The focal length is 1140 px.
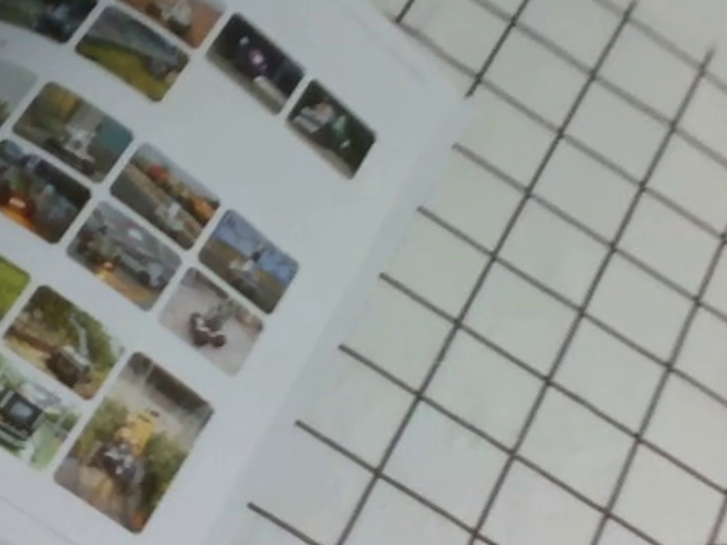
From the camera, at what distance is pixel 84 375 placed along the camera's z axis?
423mm

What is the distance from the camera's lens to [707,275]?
1.842ft

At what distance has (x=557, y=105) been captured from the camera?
22.38 inches

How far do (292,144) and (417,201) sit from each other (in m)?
0.065

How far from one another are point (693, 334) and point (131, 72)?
283 mm

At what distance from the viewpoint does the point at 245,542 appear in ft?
1.436

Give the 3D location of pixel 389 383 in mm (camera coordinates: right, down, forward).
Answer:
(11, 47, 483)

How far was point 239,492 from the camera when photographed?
0.444 metres

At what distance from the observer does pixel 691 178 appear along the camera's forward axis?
1.899ft

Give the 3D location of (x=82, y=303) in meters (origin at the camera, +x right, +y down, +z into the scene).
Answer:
(-0.106, 0.012, 0.430)

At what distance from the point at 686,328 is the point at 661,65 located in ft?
0.461

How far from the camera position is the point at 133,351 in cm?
43.5

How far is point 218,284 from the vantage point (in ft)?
1.513

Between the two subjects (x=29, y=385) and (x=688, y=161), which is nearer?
(x=29, y=385)

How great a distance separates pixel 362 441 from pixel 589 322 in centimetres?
12.8

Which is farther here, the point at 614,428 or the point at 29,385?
the point at 614,428

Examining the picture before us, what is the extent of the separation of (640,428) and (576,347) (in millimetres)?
46

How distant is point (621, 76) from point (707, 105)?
0.049 m

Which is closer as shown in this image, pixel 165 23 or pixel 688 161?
pixel 165 23

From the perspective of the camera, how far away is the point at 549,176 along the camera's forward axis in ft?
1.808

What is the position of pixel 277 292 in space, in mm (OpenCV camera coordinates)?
(-36, 8, 475)
